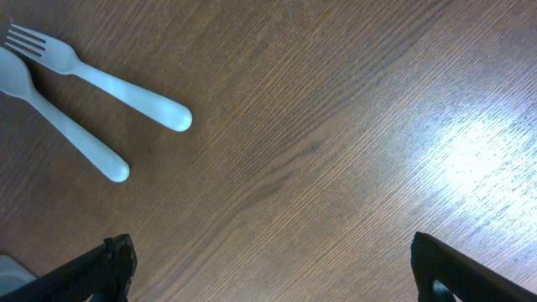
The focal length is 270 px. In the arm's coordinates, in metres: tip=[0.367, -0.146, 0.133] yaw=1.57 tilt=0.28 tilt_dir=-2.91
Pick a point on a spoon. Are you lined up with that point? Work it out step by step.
Spoon: pixel (18, 87)
Spot straight below the gripper: (278, 165)
Offset right in the image ≈ -0.221 m
Offset up in the image ≈ 0.066 m
Image right, in the arm's axes = (cos(yaw), sin(yaw)) = (cos(1.57), sin(1.57)) = (0.001, 1.000)
Image up, in the arm's axes = (-sin(yaw), cos(yaw)) = (-1.000, 0.001)
Move = offset right * image right + offset up * image up = -0.221 * (0.001, 1.000) + 0.066 * (-1.000, 0.001) = (-0.066, -0.221) m
New position = tip + move = (0.367, -0.146) + (-0.066, -0.221) = (0.301, -0.367) m
Length of the move = sqrt((-0.066)^2 + (-0.221)^2) = 0.231 m
Lined up (within 0.02 m)? 0.231 >= 0.02, so no
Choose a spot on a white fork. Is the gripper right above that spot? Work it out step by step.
White fork: pixel (166, 111)
Spot straight below the gripper: (278, 165)
Offset right in the image ≈ -0.092 m
Offset up in the image ≈ 0.046 m
Image right, in the arm's axes = (cos(yaw), sin(yaw)) = (cos(1.57), sin(1.57)) = (0.001, 1.000)
Image up, in the arm's axes = (-sin(yaw), cos(yaw)) = (-1.000, 0.001)
Move = offset right * image right + offset up * image up = -0.092 * (0.001, 1.000) + 0.046 * (-1.000, 0.001) = (-0.046, -0.092) m
New position = tip + move = (0.367, -0.146) + (-0.046, -0.092) = (0.321, -0.238) m
Length of the move = sqrt((-0.046)^2 + (-0.092)^2) = 0.103 m
Lined up (within 0.02 m)? 0.103 >= 0.02, so no
